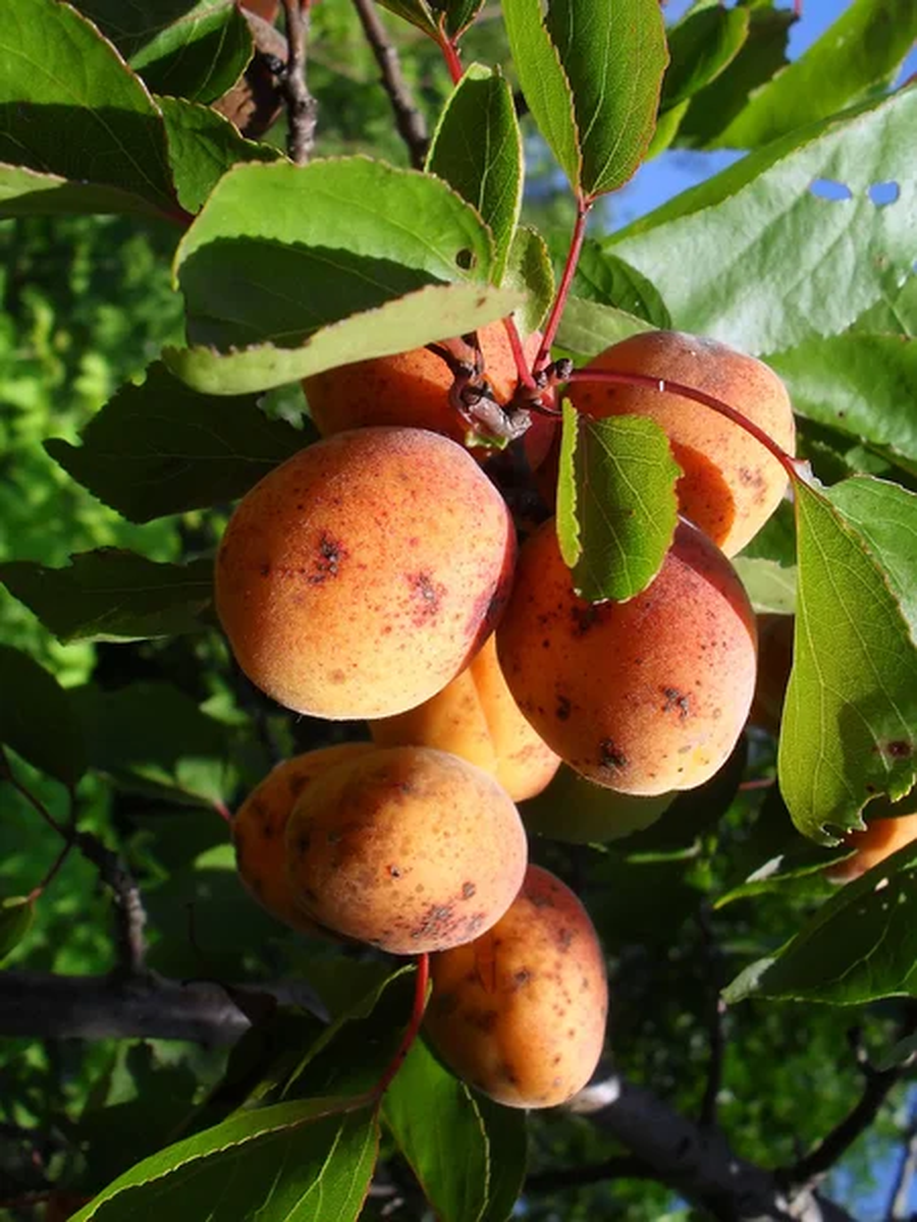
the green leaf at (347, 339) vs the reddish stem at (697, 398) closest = green leaf
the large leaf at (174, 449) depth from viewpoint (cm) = 32.3
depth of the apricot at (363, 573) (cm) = 26.4
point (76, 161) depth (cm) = 26.0
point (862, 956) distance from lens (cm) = 34.2
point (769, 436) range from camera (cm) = 29.5
